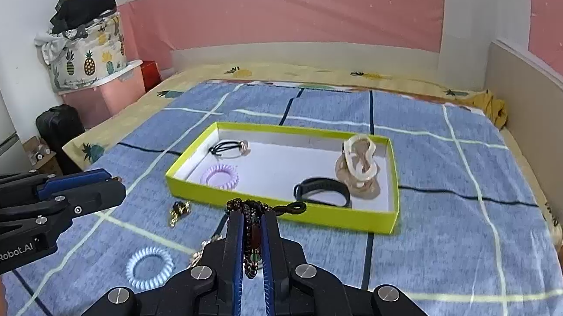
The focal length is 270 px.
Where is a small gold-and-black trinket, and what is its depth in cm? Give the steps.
Location: (178, 211)
Edge pixels: (169, 219), (189, 202)
Apparent size = √((189 - 169)² + (219 - 202)²) = 26 px
Real size ≈ 3.2 cm
Depth = focal length × real size / apparent size = 270 × 3.2 / 26 = 33.2 cm
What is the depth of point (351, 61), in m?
1.339
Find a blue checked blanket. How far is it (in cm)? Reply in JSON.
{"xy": [424, 295], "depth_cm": 18.2}
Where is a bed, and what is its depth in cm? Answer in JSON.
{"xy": [446, 252], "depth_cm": 21.3}
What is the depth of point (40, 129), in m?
1.311
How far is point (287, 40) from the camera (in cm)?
142.8
